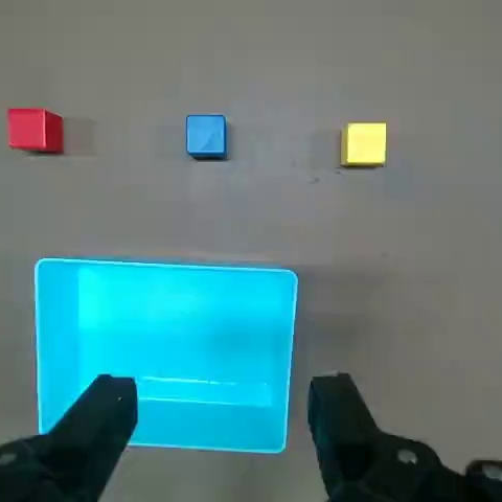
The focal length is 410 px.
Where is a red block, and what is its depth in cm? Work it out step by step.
Pixel: (36, 130)
Endpoints: (35, 108), (35, 152)
Size in pixels = 152 − 108 = 44 px
True size ≈ 5.5 cm
Distance = focal length × true size ÷ size in pixels = 410 × 5.5 ÷ 44 = 51.2 cm
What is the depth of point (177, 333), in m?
0.60
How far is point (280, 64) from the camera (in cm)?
54.8
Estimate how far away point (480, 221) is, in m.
0.58
